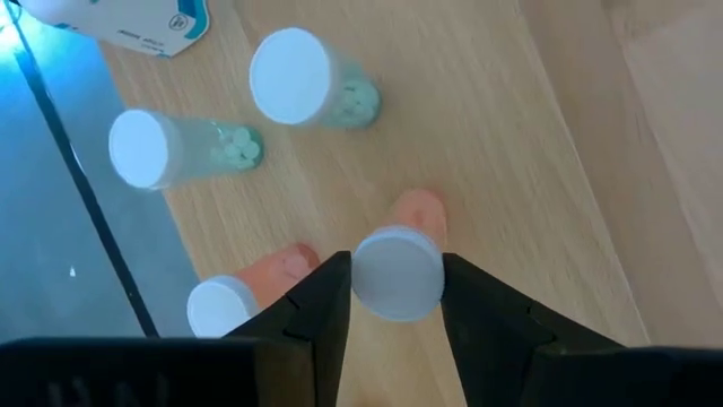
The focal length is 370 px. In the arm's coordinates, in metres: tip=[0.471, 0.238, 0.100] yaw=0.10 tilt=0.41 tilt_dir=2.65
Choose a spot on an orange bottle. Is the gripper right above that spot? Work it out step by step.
Orange bottle: pixel (398, 266)
Where the gripper would land: (398, 271)
Gap right in the picture ≈ 0.001 m
Gap up in the picture ≈ 0.003 m
Picture right, in the arm's axes = (cos(yaw), sin(yaw)) = (cos(0.10), sin(0.10)) = (0.995, 0.100)
Picture up, in the arm's axes = (-sin(yaw), cos(yaw)) = (-0.100, 0.995)
Move = gap right · picture right + gap up · picture up = 0.001 · (0.995, 0.100) + 0.003 · (-0.100, 0.995) = (0.001, 0.003) m
New position = tip + move = (0.471, 0.238) + (0.001, 0.003) = (0.472, 0.241) m
Length of the move = √(0.001² + 0.003²) = 0.003 m
Lined up (within 0.02 m)? 0.003 < 0.02, so yes
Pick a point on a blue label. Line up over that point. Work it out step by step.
Blue label: pixel (137, 20)
Where the gripper would land: (398, 271)
Gap right in the picture ≈ -0.114 m
Gap up in the picture ≈ 0.090 m
Picture right, in the arm's axes = (cos(yaw), sin(yaw)) = (cos(0.10), sin(0.10)) = (0.995, 0.100)
Picture up, in the arm's axes = (-sin(yaw), cos(yaw)) = (-0.100, 0.995)
Move = gap right · picture right + gap up · picture up = -0.114 · (0.995, 0.100) + 0.090 · (-0.100, 0.995) = (-0.122, 0.078) m
New position = tip + move = (0.471, 0.238) + (-0.122, 0.078) = (0.349, 0.316) m
Length of the move = √((-0.122)² + 0.078²) = 0.145 m
Lined up to begin with (within 0.02 m)? 0.145 ≥ 0.02, so no
